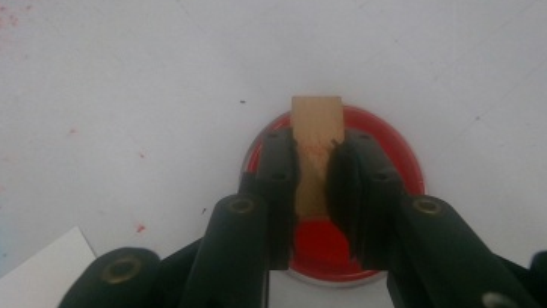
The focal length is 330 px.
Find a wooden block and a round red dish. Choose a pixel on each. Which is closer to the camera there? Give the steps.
Wooden block: pixel (318, 112), depth ≈ 10.2 cm
Round red dish: pixel (322, 263), depth ≈ 12.7 cm
Comparison: 10.2 < 12.7
Closer: wooden block
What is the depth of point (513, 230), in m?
0.147
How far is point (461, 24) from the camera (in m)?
0.187
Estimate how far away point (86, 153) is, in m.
0.154
